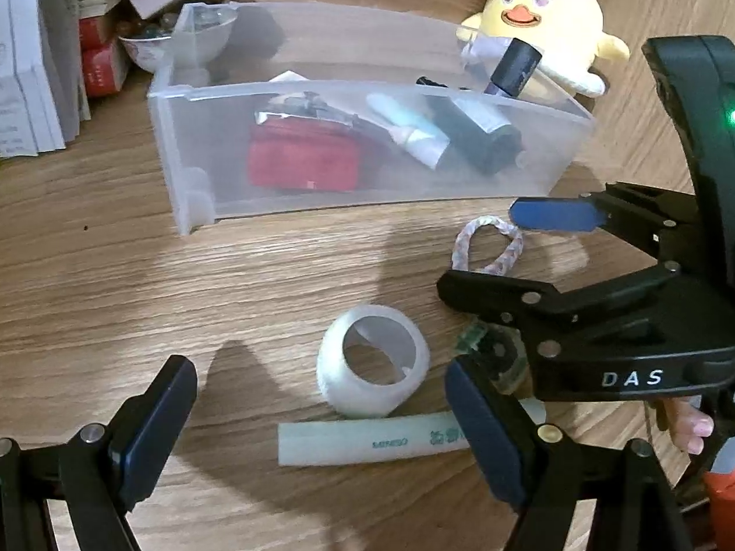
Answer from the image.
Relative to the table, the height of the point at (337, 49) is 0.04 m.
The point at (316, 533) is 0.00 m above the table.
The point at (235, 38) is 0.05 m above the table.
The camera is 0.13 m above the table.
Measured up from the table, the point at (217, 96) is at 0.07 m.
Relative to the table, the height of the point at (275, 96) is 0.07 m.
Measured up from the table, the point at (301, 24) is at 0.06 m.
